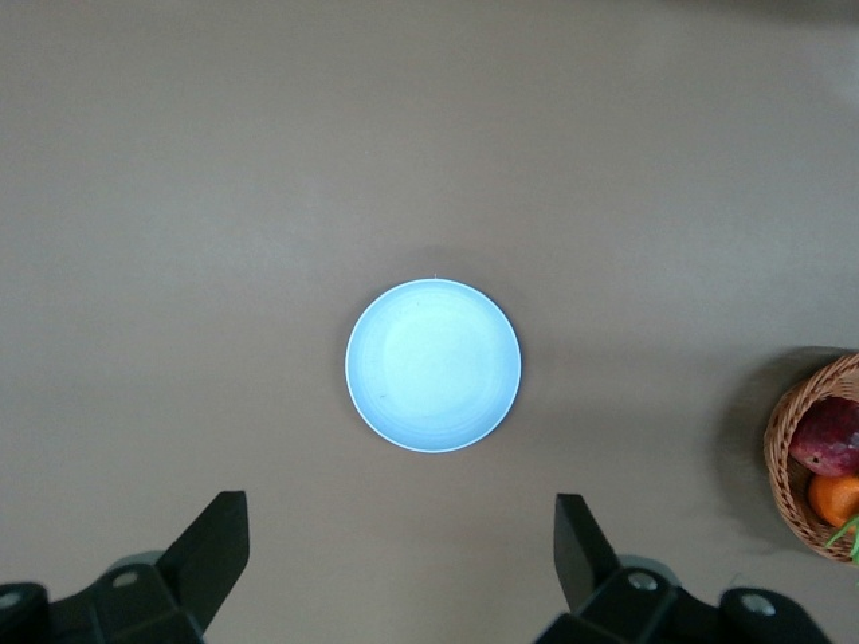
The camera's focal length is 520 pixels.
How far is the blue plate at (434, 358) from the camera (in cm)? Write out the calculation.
Physical size ≈ 19.7 cm
Opposite edges: (346, 365), (520, 365)
Size in the image = 520 - 346 = 174 px
Distance from the camera = focal length · physical size / size in the image = 520 · 19.7 / 174 = 58.9 cm
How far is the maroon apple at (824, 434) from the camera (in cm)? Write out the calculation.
Physical size ≈ 8.1 cm
Opposite edges: (824, 399), (824, 475)
Size in the image = 475 - 399 = 76 px
Distance from the camera = focal length · physical size / size in the image = 520 · 8.1 / 76 = 55.4 cm
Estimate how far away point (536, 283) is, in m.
0.607
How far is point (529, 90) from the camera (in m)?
0.592
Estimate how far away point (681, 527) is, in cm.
62.6
